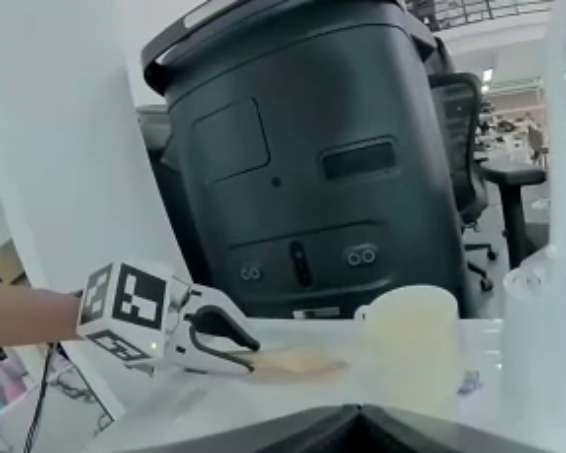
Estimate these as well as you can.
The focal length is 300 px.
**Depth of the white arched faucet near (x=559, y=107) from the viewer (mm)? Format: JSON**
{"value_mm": 126}

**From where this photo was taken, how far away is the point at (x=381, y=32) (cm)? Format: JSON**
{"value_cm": 41.8}

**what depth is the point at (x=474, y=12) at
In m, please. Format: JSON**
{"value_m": 3.613}

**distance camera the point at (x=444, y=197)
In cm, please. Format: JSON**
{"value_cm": 46.2}

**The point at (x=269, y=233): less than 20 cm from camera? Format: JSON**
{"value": false}

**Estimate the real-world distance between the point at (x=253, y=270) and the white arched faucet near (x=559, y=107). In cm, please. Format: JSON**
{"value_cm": 54.3}

